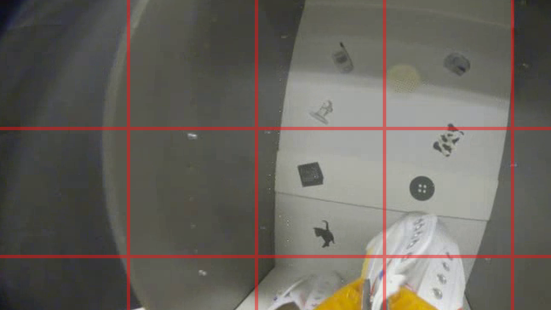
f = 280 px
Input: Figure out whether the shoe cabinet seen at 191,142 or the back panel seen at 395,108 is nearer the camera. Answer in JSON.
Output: {"result": "shoe cabinet"}
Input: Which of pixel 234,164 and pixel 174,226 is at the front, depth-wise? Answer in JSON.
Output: {"result": "pixel 174,226"}
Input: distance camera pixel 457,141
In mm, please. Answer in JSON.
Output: {"result_mm": 345}
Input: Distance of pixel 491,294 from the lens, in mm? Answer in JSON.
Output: {"result_mm": 241}
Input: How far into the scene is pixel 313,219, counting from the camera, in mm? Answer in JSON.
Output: {"result_mm": 439}
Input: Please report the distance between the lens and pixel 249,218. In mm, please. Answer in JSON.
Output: {"result_mm": 387}
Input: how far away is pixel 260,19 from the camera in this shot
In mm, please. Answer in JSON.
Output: {"result_mm": 318}
